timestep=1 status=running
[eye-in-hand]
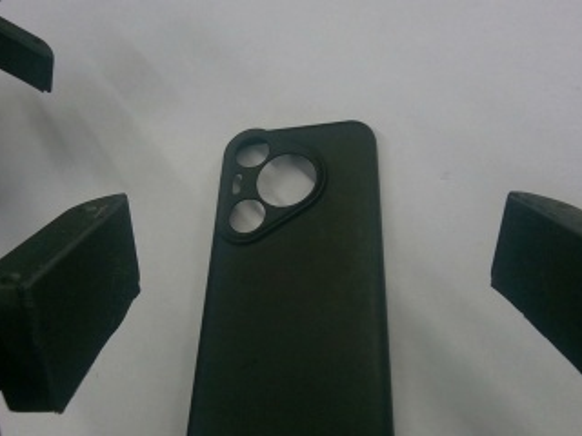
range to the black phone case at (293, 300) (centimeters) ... 16
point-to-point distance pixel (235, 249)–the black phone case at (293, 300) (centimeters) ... 4
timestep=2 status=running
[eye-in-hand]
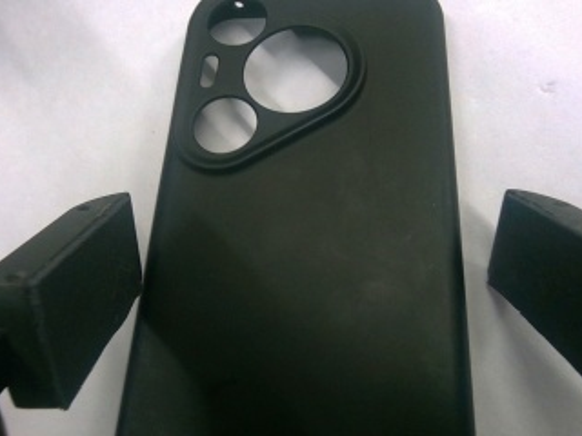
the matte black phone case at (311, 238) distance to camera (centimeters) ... 9
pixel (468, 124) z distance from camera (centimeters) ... 11
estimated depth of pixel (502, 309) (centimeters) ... 9
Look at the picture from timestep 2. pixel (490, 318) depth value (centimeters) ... 9
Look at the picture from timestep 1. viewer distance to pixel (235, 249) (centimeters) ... 18
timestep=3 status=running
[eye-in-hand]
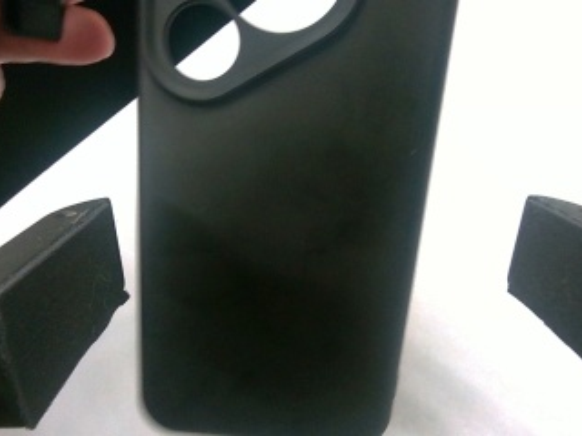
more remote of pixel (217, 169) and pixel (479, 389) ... pixel (479, 389)
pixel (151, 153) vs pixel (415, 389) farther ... pixel (415, 389)
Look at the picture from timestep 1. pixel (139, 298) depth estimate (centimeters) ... 19
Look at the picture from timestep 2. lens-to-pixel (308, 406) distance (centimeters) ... 8
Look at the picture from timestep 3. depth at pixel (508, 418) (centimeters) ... 14
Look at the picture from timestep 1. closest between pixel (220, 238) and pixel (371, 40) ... pixel (220, 238)
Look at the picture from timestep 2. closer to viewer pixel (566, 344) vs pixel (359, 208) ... pixel (566, 344)
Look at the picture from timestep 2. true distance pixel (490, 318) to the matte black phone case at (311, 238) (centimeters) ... 5
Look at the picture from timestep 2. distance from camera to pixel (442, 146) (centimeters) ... 10
